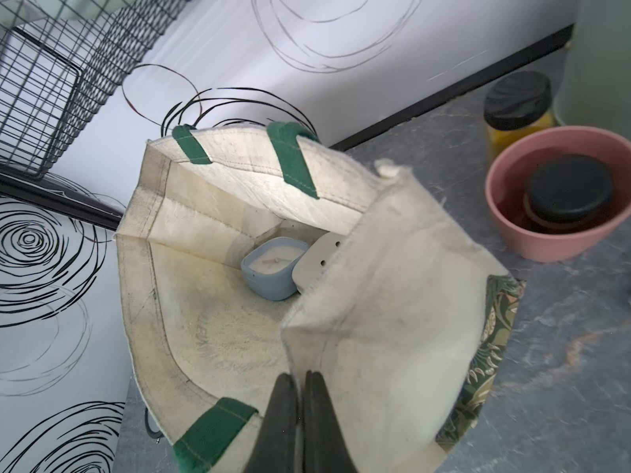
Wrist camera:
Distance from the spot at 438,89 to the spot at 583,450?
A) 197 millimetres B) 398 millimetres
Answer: B) 398 millimetres
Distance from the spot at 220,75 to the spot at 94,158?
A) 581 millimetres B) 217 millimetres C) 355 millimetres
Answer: C) 355 millimetres
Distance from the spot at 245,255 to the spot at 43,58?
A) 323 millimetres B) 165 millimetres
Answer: A) 323 millimetres
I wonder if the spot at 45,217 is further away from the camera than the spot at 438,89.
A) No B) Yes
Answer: B) Yes
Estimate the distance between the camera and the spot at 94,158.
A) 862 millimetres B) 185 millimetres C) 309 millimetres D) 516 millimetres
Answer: D) 516 millimetres
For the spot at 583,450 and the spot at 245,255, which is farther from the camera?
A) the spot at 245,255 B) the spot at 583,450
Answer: A) the spot at 245,255
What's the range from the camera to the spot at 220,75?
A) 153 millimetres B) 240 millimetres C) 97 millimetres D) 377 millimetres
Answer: D) 377 millimetres
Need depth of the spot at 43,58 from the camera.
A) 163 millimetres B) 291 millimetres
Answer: B) 291 millimetres
